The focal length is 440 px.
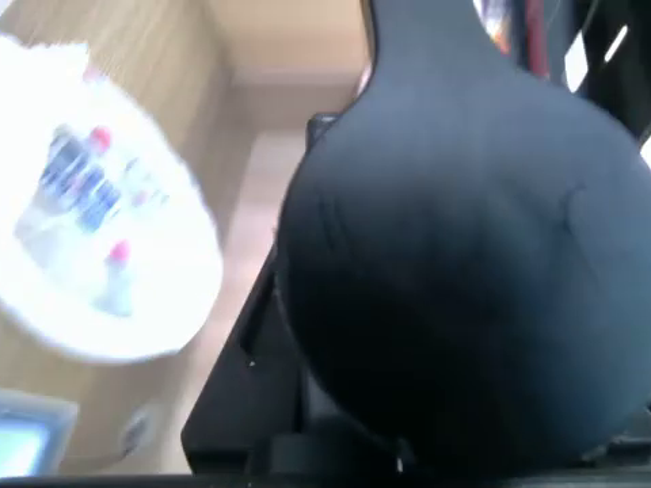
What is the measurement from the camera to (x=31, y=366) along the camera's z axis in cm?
44.5

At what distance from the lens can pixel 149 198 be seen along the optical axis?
20.95 inches

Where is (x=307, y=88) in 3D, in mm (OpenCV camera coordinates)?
(-31, -277, 791)

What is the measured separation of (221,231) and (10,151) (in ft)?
1.61

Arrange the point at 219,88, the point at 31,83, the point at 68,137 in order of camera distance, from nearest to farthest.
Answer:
the point at 31,83 < the point at 68,137 < the point at 219,88

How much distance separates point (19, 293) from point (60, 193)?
0.508ft

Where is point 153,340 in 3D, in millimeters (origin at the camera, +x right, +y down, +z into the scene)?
(-176, 100, 468)

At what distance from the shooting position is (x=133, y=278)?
53.0 cm

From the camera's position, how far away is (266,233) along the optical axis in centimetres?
79.9

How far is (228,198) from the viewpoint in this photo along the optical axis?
2.738ft

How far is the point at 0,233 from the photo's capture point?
12.35 inches

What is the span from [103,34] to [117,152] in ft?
0.45

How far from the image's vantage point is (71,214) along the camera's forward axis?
1.577ft

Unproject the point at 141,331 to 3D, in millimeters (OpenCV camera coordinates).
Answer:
(-188, 90, 467)

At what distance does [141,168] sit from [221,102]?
1.026 ft

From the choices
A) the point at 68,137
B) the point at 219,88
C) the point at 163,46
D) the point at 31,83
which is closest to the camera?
the point at 31,83

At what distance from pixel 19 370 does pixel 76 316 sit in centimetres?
9.8

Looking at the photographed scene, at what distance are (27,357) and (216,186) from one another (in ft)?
1.39

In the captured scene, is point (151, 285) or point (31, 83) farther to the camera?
point (151, 285)

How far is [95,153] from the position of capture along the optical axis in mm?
491

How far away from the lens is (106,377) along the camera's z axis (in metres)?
0.55

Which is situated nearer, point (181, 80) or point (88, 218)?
point (88, 218)
